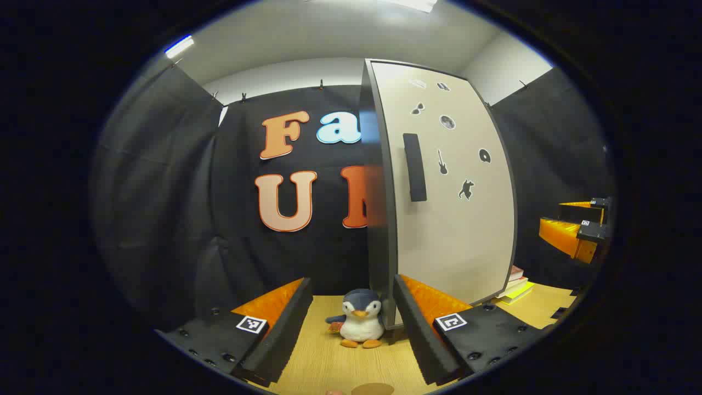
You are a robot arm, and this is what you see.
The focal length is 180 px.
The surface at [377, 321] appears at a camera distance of 37 centimeters.
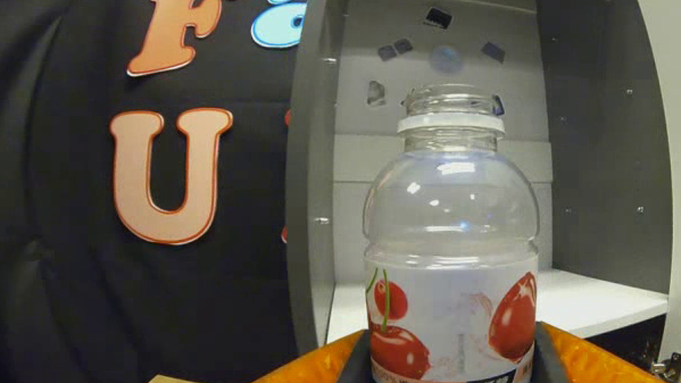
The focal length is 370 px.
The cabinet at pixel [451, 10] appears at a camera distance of 55 centimeters.
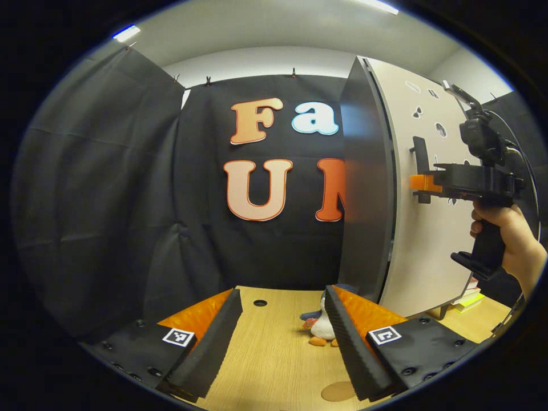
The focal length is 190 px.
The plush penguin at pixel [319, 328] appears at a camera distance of 40 centimeters.
